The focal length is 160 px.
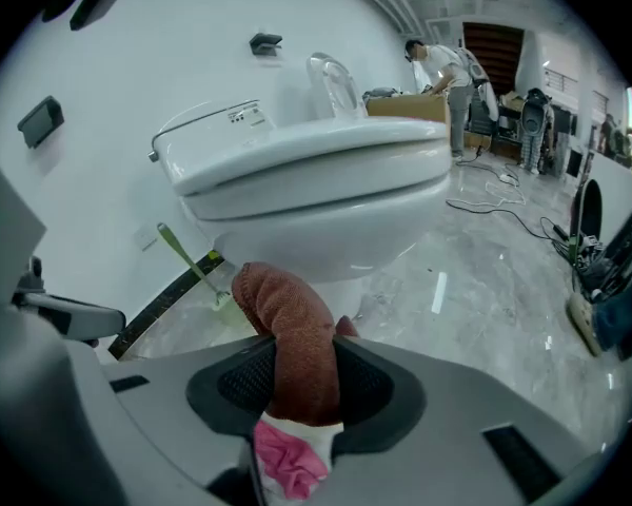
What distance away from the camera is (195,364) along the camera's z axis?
0.049 meters

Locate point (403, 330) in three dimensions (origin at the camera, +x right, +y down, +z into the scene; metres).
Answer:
(0.235, 0.204, 0.367)

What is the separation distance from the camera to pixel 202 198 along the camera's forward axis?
11.6 centimetres

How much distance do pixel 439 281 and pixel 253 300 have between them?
1.864ft

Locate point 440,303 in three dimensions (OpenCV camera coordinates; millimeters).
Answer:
(372, 146, 393)

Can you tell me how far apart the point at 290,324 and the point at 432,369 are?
0.259 ft

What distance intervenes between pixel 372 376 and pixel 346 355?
2.3 cm

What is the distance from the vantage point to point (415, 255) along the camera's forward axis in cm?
55.2

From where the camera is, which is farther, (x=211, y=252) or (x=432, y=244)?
(x=211, y=252)

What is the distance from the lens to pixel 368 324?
16.02 inches

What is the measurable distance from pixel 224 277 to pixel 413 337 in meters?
0.792

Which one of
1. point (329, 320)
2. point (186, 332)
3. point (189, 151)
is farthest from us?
point (186, 332)

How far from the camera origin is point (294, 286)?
0.345ft

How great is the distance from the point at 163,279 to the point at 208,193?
81.1cm

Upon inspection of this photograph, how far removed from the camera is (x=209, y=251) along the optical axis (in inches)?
28.67

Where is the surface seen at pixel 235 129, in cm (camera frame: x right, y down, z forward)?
(-24.8, -39.0, 39.1)

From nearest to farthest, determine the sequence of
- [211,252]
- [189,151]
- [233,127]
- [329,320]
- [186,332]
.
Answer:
[329,320] → [189,151] → [233,127] → [186,332] → [211,252]

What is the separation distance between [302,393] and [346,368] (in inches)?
1.16

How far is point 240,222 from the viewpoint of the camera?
0.389 ft

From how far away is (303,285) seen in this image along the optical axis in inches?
4.25

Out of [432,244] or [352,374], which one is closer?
[352,374]

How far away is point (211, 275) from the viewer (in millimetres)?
745

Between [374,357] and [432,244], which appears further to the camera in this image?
[432,244]
